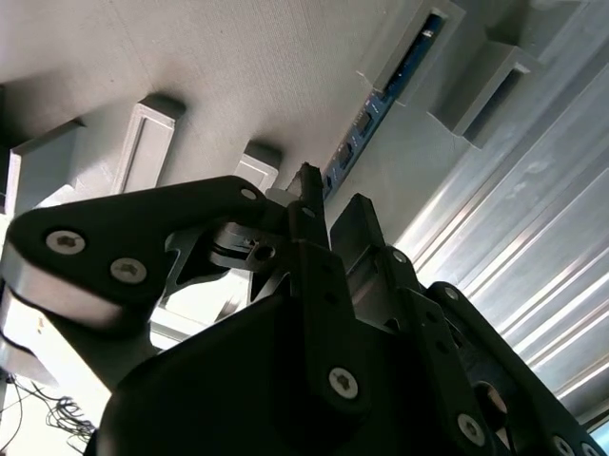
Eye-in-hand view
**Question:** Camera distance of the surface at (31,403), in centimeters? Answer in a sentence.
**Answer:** In camera coordinates, the surface at (31,403) has a depth of 149.5 centimeters.

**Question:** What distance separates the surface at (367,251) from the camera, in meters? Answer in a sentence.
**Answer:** The surface at (367,251) sits 0.126 meters from the camera.

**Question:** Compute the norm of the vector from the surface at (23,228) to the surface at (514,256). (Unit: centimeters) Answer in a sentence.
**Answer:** Measured in 3D, the distance from the surface at (23,228) to the surface at (514,256) is 22.1 centimeters.

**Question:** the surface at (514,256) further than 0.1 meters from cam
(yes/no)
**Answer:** Yes.

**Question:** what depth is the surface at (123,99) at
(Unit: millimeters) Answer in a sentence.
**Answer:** The surface at (123,99) sits 163 millimeters from the camera.

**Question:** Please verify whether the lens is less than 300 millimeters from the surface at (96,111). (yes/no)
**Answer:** Yes.

